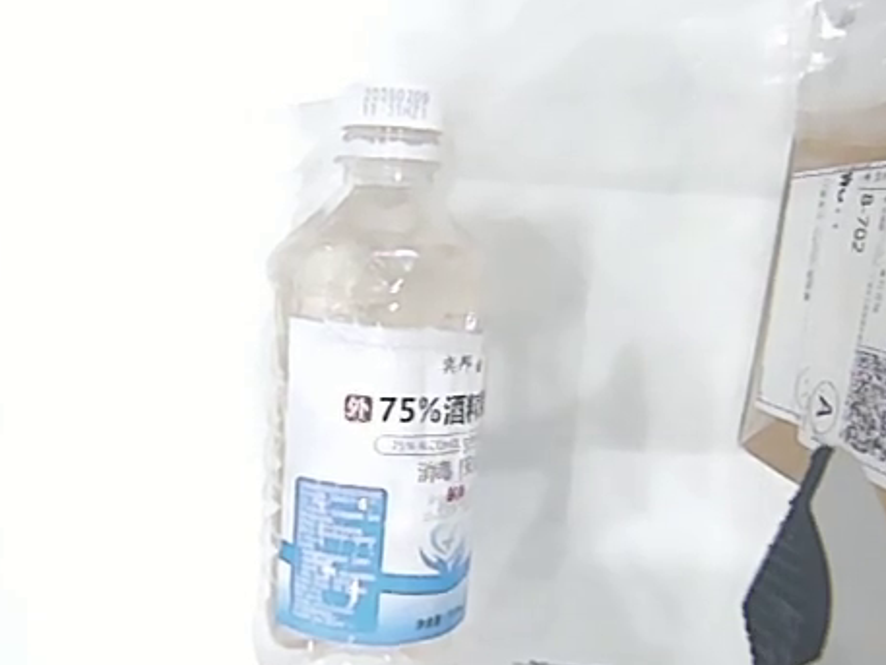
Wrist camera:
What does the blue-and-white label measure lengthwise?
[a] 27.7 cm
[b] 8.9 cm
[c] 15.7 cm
b

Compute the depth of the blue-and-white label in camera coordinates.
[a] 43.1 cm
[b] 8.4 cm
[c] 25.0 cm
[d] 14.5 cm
c

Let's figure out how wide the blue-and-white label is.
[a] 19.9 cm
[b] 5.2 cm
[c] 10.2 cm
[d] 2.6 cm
b

